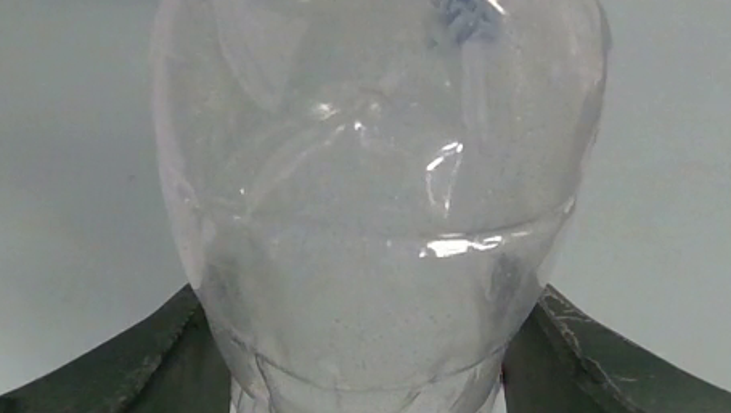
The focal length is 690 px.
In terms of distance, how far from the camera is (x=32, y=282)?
530 millimetres

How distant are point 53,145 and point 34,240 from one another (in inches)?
2.91

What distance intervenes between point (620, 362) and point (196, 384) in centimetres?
6.0

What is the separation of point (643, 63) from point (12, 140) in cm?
48.0

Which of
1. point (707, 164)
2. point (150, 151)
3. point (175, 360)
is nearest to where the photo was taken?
point (175, 360)

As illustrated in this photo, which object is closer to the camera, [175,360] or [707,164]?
[175,360]

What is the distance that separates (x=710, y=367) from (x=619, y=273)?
0.182 feet

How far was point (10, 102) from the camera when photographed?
0.57 meters

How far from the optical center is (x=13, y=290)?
0.54m

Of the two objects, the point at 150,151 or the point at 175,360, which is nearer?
the point at 175,360

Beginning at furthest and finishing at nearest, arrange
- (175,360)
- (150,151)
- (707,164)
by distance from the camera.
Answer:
(150,151) > (707,164) > (175,360)

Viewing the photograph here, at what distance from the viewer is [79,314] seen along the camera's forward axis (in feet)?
1.64

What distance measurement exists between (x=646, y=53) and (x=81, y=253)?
0.40 m

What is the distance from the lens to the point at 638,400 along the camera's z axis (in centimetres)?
7.7

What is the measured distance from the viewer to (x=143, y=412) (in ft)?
0.26

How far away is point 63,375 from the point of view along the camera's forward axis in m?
0.09

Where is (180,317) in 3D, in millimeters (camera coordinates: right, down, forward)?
(-28, 17, 108)

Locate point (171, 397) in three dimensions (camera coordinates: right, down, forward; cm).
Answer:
(-2.5, 2.5, 9.1)

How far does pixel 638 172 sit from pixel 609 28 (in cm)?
7.4

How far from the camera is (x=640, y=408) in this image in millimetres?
73

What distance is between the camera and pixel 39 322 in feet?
1.71

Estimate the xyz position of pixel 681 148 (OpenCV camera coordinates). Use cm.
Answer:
(14.6, -2.7, 31.3)
